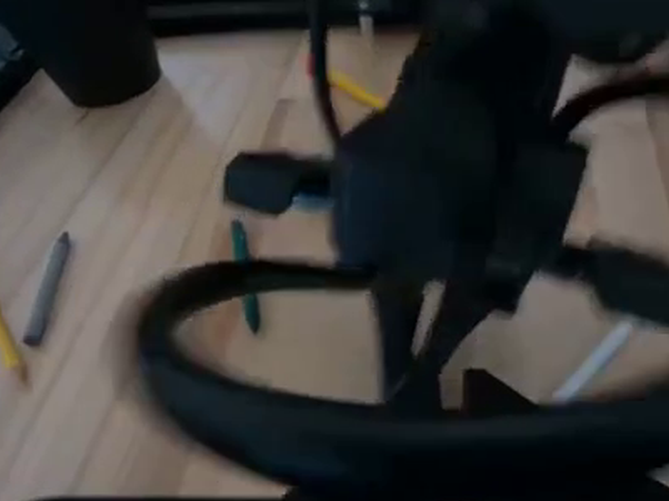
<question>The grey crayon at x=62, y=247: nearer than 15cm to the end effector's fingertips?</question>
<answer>no</answer>
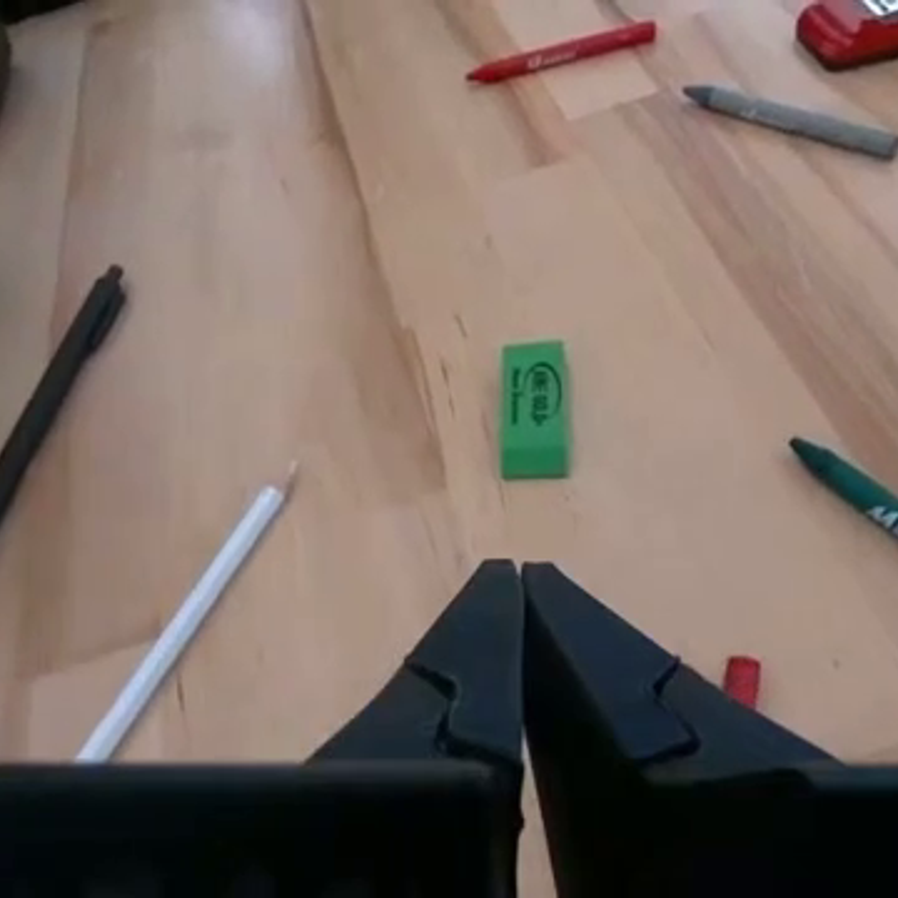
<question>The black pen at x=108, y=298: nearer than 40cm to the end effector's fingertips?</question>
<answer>yes</answer>
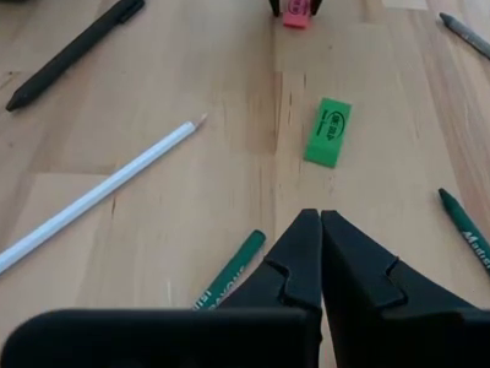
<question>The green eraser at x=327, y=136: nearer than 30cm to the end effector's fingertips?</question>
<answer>yes</answer>
